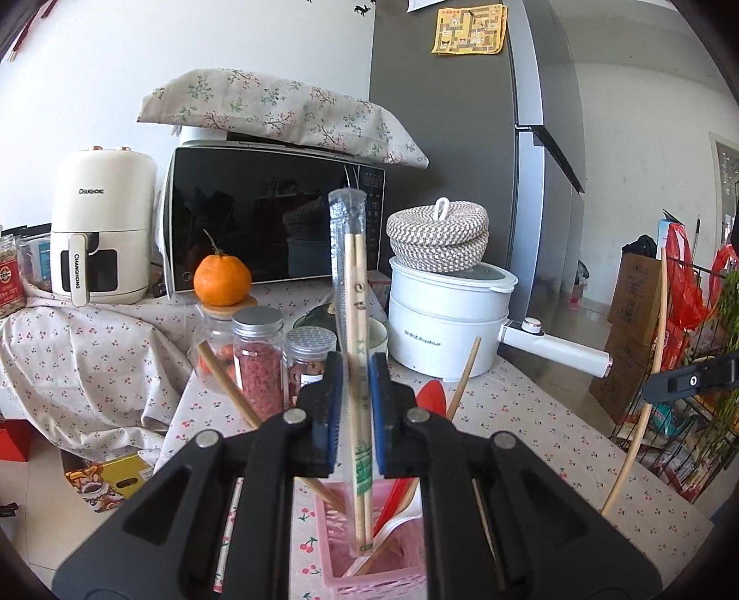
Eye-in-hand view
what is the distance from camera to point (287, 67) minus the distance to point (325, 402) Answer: 23.1 inches
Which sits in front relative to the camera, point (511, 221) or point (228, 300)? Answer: point (228, 300)
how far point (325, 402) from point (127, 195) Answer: 20.6 inches
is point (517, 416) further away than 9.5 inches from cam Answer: yes
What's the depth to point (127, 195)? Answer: 14.2 inches
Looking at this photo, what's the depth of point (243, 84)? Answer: 13.9 inches
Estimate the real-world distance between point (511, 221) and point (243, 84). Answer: 23.7 inches
